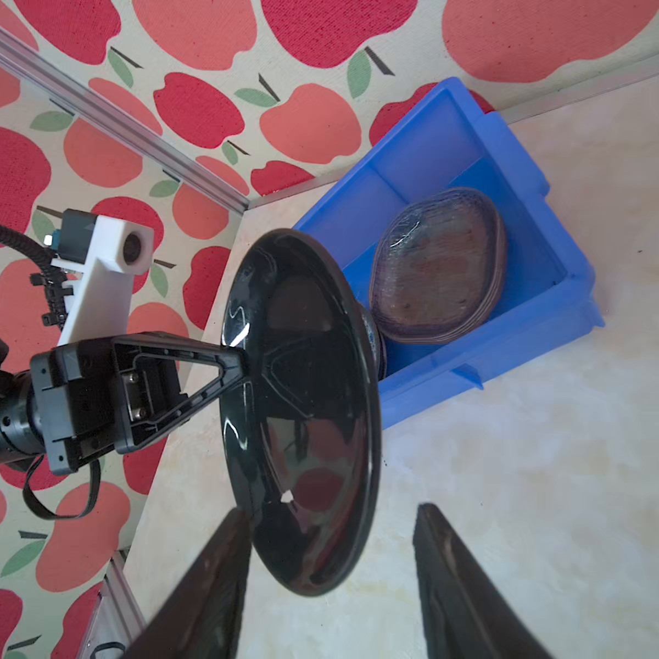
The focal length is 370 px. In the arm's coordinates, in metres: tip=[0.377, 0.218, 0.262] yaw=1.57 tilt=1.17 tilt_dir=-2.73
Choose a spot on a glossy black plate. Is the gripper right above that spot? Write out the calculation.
Glossy black plate: at (300, 411)
Where the gripper would land: (575, 539)
Offset right in the image: about -0.060 m
Offset up in the image: about 0.051 m
Image right, in the arm's axes = (cos(yaw), sin(yaw)) = (cos(1.57), sin(1.57)) = (0.001, 1.000)
Image up, in the arm's axes = (-sin(yaw), cos(yaw)) = (-1.000, 0.001)
Move = offset right * image right + offset up * image up = -0.060 * (0.001, 1.000) + 0.051 * (-1.000, 0.001) = (-0.051, -0.060) m
New position = tip + move = (0.377, 0.218) + (-0.051, -0.060) = (0.326, 0.158) m
Length of the move = sqrt((-0.051)^2 + (-0.060)^2) = 0.079 m
Lined up (within 0.02 m)? 0.079 >= 0.02, so no
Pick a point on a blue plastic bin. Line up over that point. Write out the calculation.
Blue plastic bin: at (529, 171)
Where the gripper would land: (575, 539)
Offset right in the image: about 0.059 m (measured in the arm's xy plane; from this camera angle, the point appears left of the landing spot)
Offset up in the image: about 0.205 m
Image right, in the arm's axes = (cos(yaw), sin(yaw)) = (cos(1.57), sin(1.57)) = (0.001, 1.000)
Image up, in the arm's axes = (-sin(yaw), cos(yaw)) = (-1.000, 0.001)
Move = offset right * image right + offset up * image up = 0.059 * (0.001, 1.000) + 0.205 * (-1.000, 0.001) = (-0.205, 0.059) m
New position = tip + move = (0.377, 0.218) + (-0.205, 0.059) = (0.172, 0.277) m
Length of the move = sqrt((-0.205)^2 + 0.059^2) = 0.213 m
Lined up to begin with (within 0.02 m)? 0.213 >= 0.02, so no
